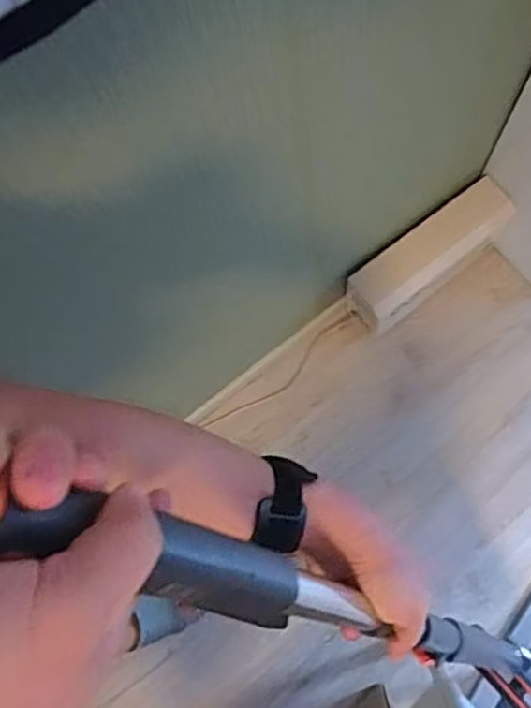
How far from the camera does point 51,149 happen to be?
44.7 cm

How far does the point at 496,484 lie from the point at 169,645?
0.725 meters

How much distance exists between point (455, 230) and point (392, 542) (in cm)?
85.2

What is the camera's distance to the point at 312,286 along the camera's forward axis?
1.107 metres

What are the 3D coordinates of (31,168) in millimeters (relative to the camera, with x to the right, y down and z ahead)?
(-168, -138, 452)

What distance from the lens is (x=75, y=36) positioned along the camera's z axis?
36.2 cm

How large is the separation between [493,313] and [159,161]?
1031 mm

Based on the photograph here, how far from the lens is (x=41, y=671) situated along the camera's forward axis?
0.188m

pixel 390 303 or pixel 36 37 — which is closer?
pixel 36 37

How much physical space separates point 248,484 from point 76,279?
1.029 feet

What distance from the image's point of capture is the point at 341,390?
1345mm

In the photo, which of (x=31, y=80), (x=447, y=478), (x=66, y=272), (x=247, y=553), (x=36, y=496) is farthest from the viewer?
(x=447, y=478)

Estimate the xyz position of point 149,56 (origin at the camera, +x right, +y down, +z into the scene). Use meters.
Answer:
(-0.083, -0.216, 0.423)

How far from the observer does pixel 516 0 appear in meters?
0.693

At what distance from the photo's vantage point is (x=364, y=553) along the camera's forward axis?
44.4 cm

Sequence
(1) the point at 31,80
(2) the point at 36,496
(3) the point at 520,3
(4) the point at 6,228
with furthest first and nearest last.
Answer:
1. (3) the point at 520,3
2. (4) the point at 6,228
3. (1) the point at 31,80
4. (2) the point at 36,496

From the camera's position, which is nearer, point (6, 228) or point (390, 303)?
point (6, 228)

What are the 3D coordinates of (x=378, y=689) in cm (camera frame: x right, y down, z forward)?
(22.4, 61.7, 122.8)

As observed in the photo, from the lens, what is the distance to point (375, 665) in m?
1.255

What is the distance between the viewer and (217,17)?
1.411 feet

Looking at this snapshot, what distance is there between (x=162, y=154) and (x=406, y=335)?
943 mm

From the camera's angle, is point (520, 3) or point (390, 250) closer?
point (520, 3)

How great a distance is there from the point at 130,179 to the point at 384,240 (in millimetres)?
735
